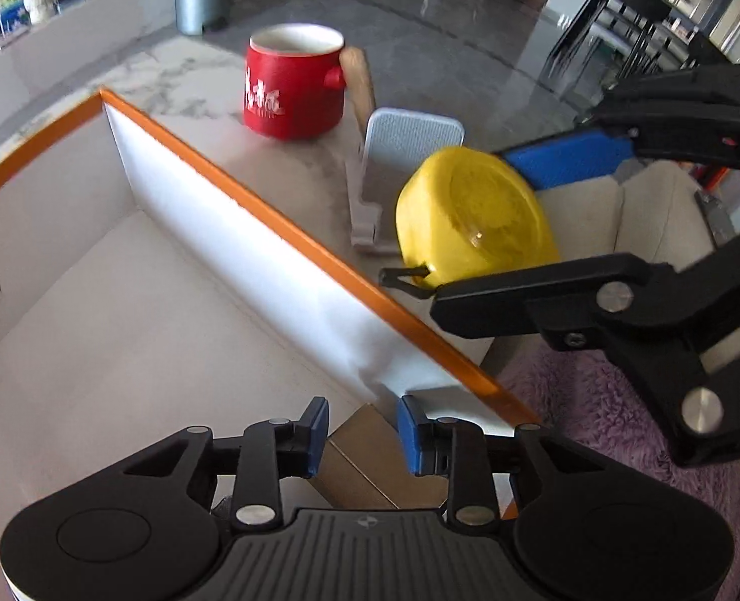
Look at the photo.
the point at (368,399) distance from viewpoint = 0.203 m.
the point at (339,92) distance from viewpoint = 0.273 m.
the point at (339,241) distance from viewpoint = 0.268 m.
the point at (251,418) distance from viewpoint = 0.197 m.
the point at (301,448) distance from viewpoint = 0.100 m.
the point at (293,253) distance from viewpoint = 0.135 m.
